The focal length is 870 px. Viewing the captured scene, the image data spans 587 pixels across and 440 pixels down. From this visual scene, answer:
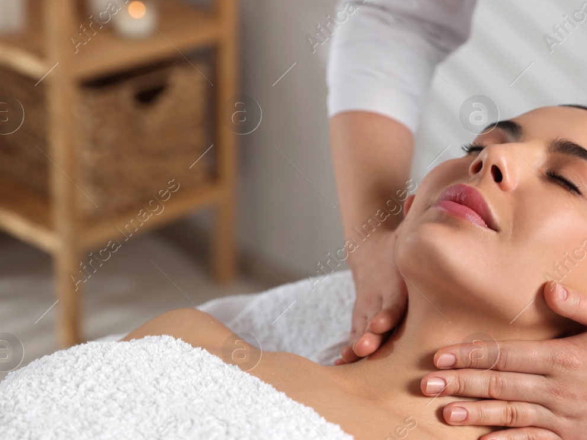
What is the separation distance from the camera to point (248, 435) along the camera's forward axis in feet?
2.90

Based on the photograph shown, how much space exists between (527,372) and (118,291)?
1954mm

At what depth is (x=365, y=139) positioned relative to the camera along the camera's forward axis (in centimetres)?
134

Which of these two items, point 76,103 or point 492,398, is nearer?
point 492,398

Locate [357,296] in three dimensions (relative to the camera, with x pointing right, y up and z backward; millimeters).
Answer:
(92, -109, -1239)

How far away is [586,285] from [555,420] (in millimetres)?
186

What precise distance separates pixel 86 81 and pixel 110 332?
0.77 metres

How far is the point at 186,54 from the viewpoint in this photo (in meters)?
2.76

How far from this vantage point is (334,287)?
139 centimetres

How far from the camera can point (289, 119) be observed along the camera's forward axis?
2608 mm

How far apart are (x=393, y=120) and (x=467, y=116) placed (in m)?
0.80

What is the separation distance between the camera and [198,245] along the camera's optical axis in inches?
119

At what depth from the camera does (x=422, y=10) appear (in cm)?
138

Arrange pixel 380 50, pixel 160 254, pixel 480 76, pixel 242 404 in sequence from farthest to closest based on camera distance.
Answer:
pixel 160 254
pixel 480 76
pixel 380 50
pixel 242 404

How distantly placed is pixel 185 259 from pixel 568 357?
2.13 m

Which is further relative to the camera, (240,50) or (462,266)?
(240,50)

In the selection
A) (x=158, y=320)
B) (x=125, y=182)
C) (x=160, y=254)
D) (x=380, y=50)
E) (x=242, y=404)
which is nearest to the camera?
(x=242, y=404)

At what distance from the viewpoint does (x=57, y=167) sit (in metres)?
2.30

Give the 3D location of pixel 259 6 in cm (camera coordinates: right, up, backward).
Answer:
(-10, 64, -261)

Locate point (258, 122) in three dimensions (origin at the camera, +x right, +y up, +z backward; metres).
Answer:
(-0.11, 0.31, -2.72)

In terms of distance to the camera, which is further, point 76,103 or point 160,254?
point 160,254

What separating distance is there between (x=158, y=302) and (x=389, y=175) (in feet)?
5.01

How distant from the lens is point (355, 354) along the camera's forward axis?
1.14m
